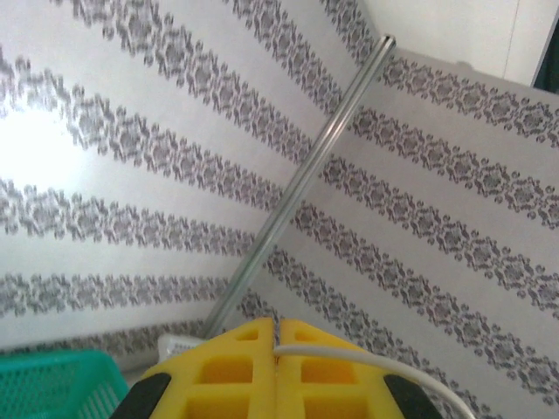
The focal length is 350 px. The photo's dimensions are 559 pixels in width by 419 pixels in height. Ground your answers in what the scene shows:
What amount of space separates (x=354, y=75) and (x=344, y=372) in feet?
2.77

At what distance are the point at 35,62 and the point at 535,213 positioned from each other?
31.54 inches

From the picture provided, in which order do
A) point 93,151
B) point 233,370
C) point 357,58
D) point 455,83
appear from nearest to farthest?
point 233,370 < point 93,151 < point 455,83 < point 357,58

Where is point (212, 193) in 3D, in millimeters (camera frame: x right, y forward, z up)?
(-119, 670, 37)

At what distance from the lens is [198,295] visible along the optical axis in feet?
2.70

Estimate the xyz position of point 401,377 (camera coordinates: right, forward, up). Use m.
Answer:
(0.024, 0.064, -0.031)

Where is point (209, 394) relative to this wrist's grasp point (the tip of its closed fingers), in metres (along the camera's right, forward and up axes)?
(-0.012, -0.035, 0.003)

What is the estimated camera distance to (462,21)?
7.475 ft

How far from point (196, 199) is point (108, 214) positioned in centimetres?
16.6

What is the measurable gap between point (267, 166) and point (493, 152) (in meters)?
0.46

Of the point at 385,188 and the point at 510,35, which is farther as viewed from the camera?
the point at 510,35

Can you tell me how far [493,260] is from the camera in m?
0.65

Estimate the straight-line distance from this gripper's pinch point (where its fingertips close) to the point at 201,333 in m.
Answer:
0.89

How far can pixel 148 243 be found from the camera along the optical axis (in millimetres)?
613

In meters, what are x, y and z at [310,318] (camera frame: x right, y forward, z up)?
(0.087, 0.809, -0.249)

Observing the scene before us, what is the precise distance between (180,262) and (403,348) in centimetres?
49.4

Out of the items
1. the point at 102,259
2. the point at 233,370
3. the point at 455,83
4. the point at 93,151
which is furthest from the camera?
the point at 455,83

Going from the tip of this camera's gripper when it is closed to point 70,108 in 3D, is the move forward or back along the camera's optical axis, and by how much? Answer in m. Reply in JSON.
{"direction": "forward", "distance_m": 0.312}

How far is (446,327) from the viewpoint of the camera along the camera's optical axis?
26.48 inches

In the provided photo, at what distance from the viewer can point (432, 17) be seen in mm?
2385

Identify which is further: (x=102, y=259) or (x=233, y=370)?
(x=102, y=259)

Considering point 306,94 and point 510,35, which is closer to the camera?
point 306,94

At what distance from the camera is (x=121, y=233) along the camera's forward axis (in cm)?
55.8

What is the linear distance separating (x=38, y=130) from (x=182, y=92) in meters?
0.20

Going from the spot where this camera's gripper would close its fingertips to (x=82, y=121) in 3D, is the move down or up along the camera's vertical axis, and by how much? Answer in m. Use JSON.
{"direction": "up", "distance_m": 0.147}

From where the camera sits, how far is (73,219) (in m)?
0.48

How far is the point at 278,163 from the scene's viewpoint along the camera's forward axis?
2.552 ft
